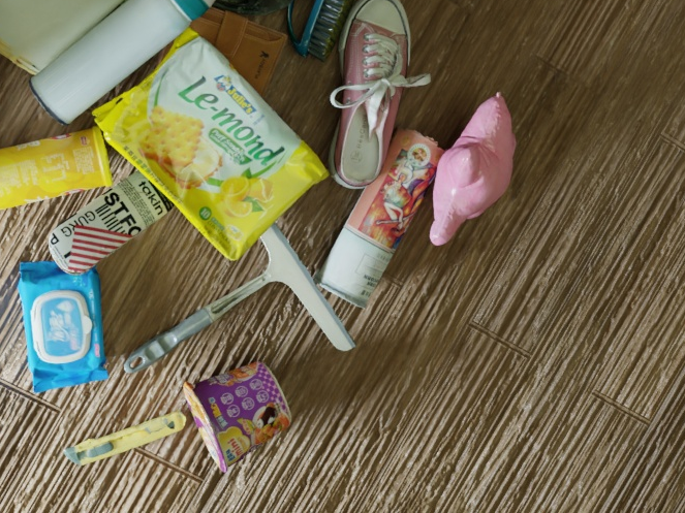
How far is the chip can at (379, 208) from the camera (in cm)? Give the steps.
Edge pixels: (424, 136), (338, 296)
Actual span across the view: about 21.9 cm
Span in the image = sqrt((424 - 338)^2 + (296 - 136)^2) = 182 px
Focal length: about 950 px
Depth = focal length * actual span / span in the image = 950 * 21.9 / 182 = 114.3 cm
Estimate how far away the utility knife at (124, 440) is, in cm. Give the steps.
Edge pixels: (67, 458), (186, 419)
Actual span across the view: about 15.2 cm
Span in the image = sqrt((186 - 67)^2 + (458 - 419)^2) = 125 px
Depth = focal length * actual span / span in the image = 950 * 15.2 / 125 = 115.5 cm
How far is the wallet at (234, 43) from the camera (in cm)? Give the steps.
Edge pixels: (191, 23), (265, 91)
Actual span across the view: about 11.7 cm
Span in the image = sqrt((265 - 191)^2 + (91 - 23)^2) = 100 px
Depth = focal length * actual span / span in the image = 950 * 11.7 / 100 = 111.2 cm
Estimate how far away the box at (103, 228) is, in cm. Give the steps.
Edge pixels: (54, 261), (156, 188)
Actual span across the view: about 14.3 cm
Span in the image = sqrt((156 - 54)^2 + (261 - 188)^2) = 125 px
Depth = focal length * actual span / span in the image = 950 * 14.3 / 125 = 108.7 cm
